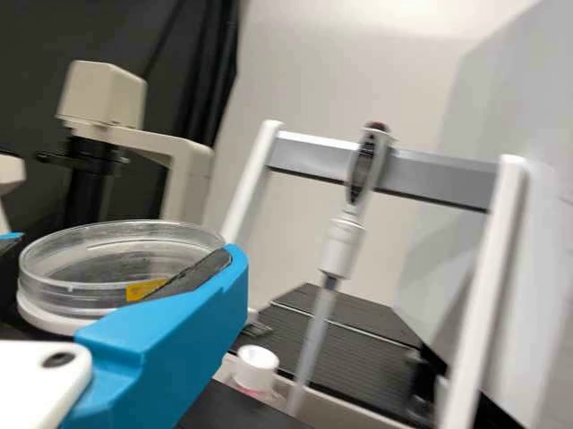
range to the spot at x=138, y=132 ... 17.7 in.
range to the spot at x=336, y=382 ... 17.5 in.
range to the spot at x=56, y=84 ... 35.9 in.
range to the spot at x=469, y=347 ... 15.1 in.
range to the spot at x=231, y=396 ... 13.9 in.
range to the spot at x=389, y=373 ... 20.0 in.
